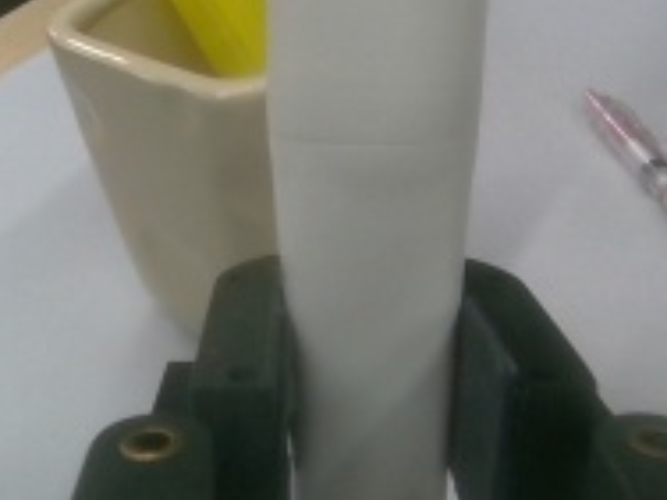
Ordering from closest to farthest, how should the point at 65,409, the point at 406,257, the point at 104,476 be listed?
1. the point at 104,476
2. the point at 406,257
3. the point at 65,409

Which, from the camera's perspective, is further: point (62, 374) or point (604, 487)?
point (62, 374)

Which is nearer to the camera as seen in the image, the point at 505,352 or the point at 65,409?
the point at 505,352

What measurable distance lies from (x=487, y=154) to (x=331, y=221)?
0.234 metres

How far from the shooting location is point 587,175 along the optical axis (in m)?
0.295

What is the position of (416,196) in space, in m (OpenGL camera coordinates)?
(0.009, 0.006, -0.085)

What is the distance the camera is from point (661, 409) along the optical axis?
220 millimetres

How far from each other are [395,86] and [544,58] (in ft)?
0.977

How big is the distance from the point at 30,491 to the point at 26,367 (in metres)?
0.048

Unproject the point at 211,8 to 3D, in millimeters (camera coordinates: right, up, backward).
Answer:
(-33, 64, -205)

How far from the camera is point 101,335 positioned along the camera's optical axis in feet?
0.838

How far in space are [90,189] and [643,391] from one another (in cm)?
22.0

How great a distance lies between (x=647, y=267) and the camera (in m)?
0.259

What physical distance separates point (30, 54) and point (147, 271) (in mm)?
277

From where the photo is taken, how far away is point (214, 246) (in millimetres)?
194

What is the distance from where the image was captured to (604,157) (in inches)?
11.91

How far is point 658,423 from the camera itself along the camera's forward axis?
0.075m

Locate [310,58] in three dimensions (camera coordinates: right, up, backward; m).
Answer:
(-0.003, 0.020, -0.082)

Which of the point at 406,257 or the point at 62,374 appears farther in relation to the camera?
the point at 62,374

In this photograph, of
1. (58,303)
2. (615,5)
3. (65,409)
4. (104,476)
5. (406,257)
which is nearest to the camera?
(104,476)

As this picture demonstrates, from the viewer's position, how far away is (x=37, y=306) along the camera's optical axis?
0.879 ft

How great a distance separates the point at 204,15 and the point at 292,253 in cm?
13.6

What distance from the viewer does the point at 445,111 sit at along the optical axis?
8.3cm
